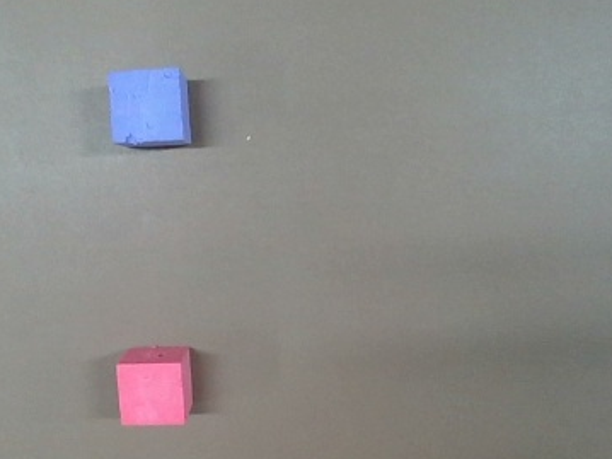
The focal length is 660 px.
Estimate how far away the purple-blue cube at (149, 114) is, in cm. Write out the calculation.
Real span ≈ 6.3 cm
Edges: (147, 68), (151, 145)
Span in the image = √((151 - 147)² + (145 - 68)²) = 77 px
Distance = focal length × real span / span in the image = 660 × 6.3 / 77 = 54.0 cm
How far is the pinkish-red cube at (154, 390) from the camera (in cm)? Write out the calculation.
Real span ≈ 7.2 cm
Edges: (154, 347), (154, 424)
Span in the image = 424 - 347 = 77 px
Distance = focal length × real span / span in the image = 660 × 7.2 / 77 = 61.7 cm
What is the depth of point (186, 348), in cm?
64.3
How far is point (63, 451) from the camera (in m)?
0.677
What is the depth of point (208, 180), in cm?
61.8
